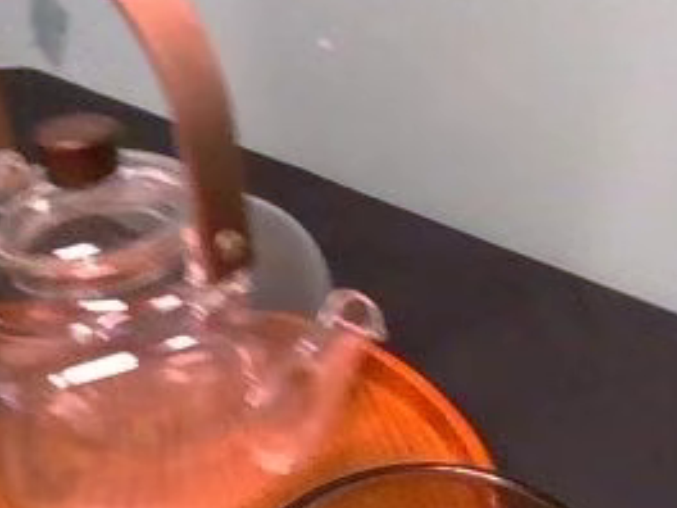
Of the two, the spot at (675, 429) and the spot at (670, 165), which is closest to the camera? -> The spot at (675, 429), I think.
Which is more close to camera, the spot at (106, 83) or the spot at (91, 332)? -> It looks like the spot at (91, 332) is nearer.
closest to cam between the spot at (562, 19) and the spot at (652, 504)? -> The spot at (652, 504) is closer.
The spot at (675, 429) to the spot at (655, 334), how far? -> Around 0.067 metres, point to point.
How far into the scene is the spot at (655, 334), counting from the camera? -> 0.417 metres or so.
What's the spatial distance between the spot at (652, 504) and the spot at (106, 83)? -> Close to 0.598 metres.
